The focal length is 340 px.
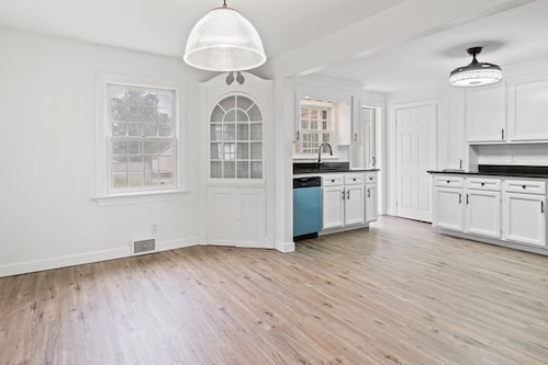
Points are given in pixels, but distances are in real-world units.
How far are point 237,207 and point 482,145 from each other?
401 centimetres

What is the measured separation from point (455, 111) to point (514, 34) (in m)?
2.11

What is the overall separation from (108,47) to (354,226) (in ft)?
14.1

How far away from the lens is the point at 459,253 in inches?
172

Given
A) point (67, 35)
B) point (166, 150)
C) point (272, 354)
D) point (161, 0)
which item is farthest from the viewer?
point (166, 150)

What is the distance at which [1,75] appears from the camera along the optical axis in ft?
11.0

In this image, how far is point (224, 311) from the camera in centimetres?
278

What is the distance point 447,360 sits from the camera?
2154 millimetres

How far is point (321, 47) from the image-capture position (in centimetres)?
364

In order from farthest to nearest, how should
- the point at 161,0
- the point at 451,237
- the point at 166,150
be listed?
1. the point at 451,237
2. the point at 166,150
3. the point at 161,0

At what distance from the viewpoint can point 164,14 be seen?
3.04m

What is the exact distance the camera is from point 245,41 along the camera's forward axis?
188 cm

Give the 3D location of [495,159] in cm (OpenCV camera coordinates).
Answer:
(344, -37, 537)

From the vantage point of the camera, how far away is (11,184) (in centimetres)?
348

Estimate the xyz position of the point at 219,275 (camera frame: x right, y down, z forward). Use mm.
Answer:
(-566, 949, 3572)

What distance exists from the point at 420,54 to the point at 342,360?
362cm

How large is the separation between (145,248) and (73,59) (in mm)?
2341

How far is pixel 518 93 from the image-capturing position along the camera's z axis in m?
4.74

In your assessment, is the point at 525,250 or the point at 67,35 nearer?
the point at 67,35

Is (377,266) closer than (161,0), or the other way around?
(161,0)

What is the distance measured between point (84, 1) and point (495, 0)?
313 cm

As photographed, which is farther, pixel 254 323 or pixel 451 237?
pixel 451 237

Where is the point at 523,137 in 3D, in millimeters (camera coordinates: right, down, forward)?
(3434, -631, 4750)
